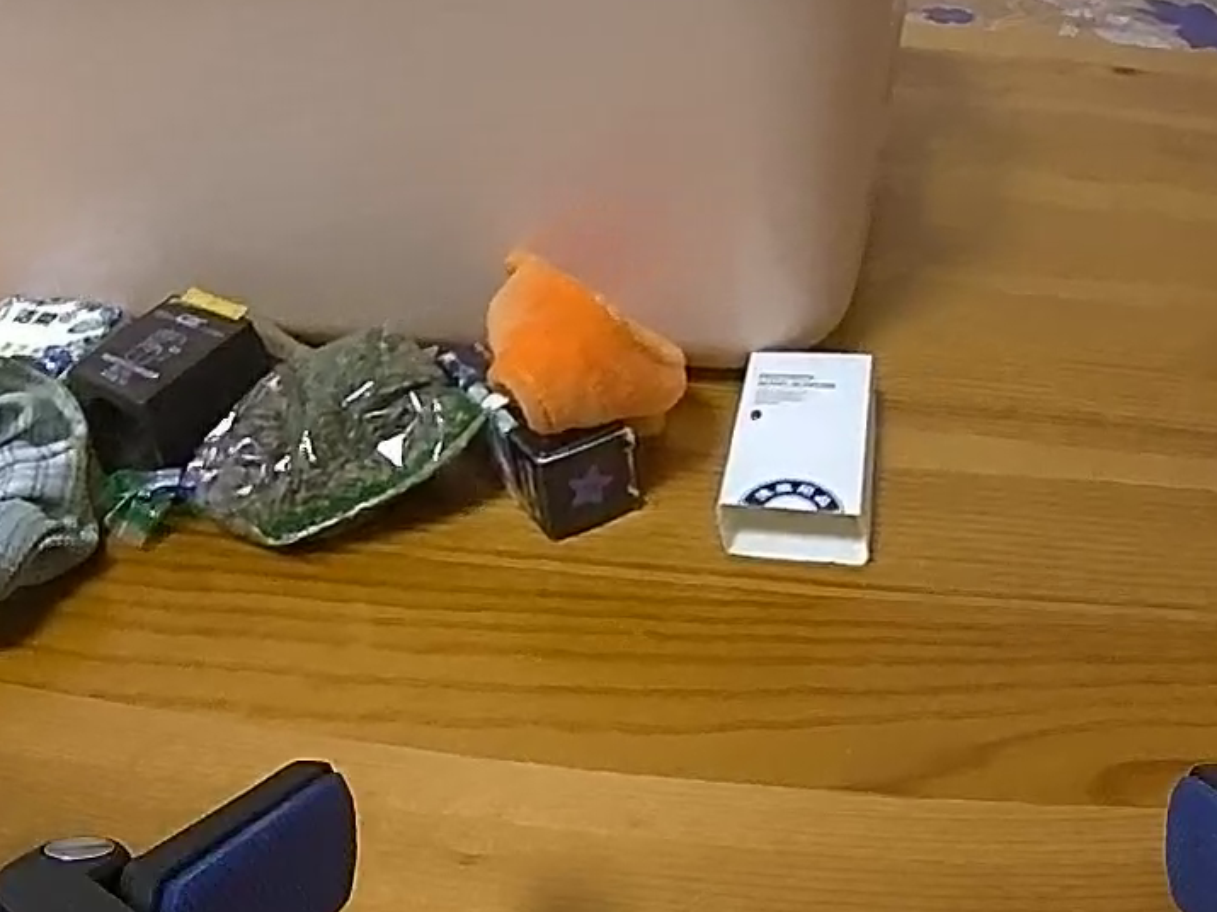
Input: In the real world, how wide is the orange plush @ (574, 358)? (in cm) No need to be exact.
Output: 3 centimetres.
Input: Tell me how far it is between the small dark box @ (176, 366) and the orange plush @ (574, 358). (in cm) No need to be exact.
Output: 11 centimetres.
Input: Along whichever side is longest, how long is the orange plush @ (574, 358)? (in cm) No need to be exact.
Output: 4 centimetres.
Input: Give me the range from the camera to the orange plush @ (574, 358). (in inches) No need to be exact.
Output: 11 inches.
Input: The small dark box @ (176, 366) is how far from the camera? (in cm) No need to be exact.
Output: 29 centimetres.
